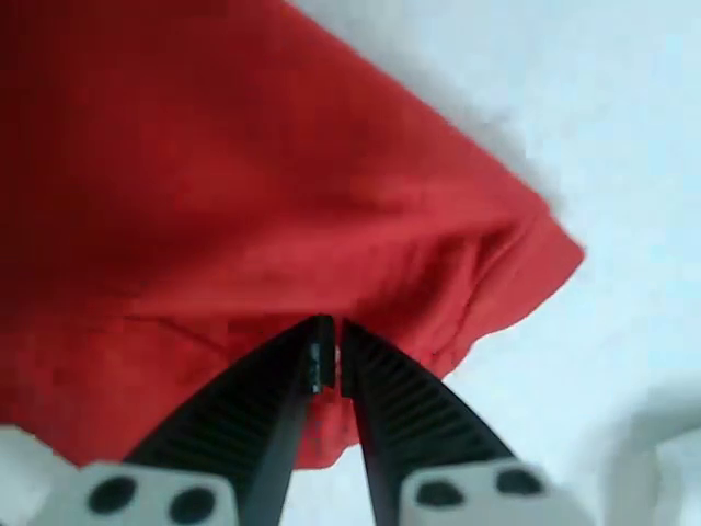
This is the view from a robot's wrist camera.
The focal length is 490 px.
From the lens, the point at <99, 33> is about 127mm away.
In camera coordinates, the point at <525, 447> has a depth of 203mm.
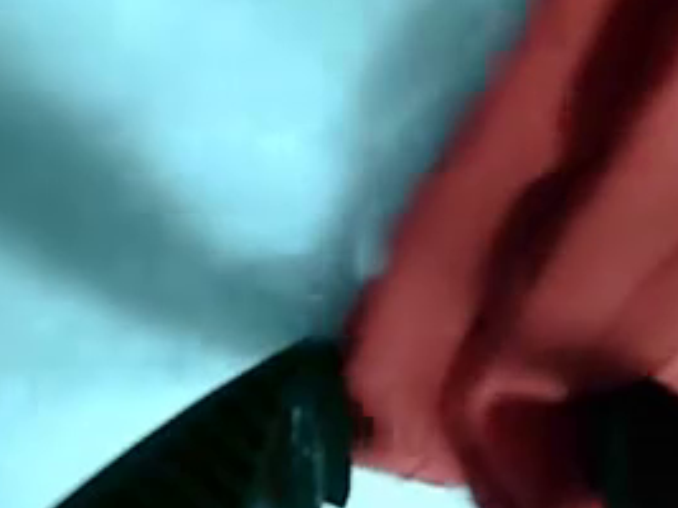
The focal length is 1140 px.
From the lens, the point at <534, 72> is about 96mm away.
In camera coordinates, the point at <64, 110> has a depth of 105mm.
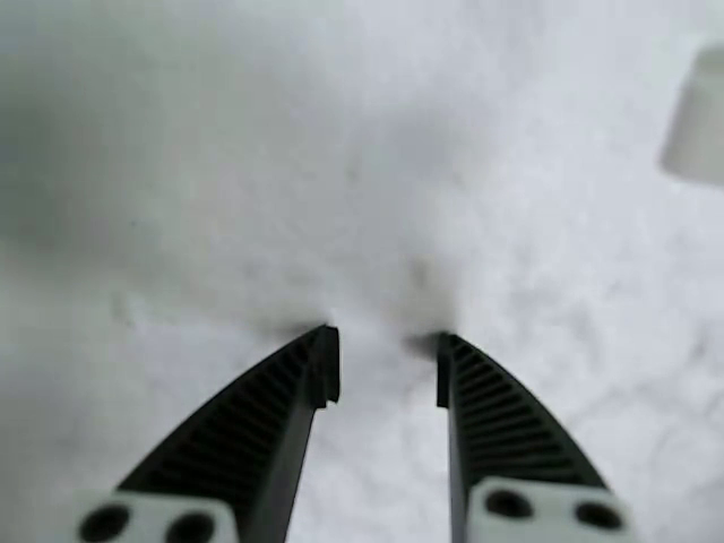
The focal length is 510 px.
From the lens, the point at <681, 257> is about 136mm away.
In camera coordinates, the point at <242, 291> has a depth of 144mm.
